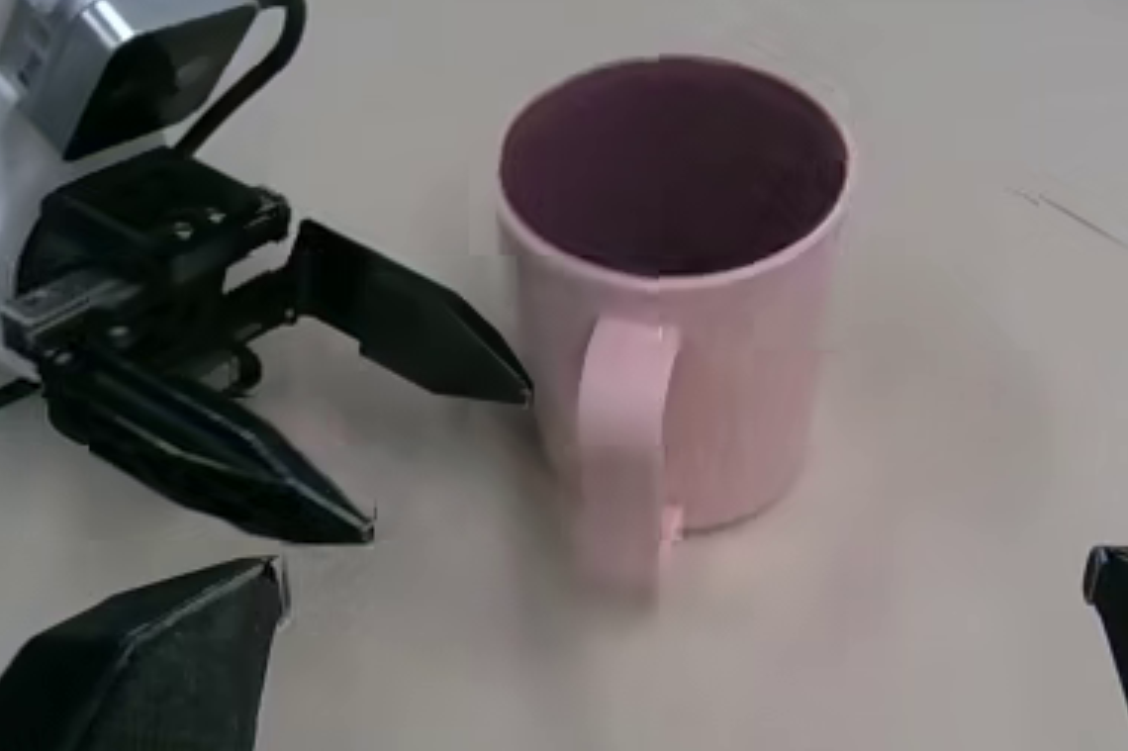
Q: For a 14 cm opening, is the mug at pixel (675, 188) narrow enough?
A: Yes.
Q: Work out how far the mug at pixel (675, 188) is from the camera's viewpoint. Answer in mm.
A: 300 mm.
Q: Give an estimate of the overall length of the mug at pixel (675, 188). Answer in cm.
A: 12 cm.
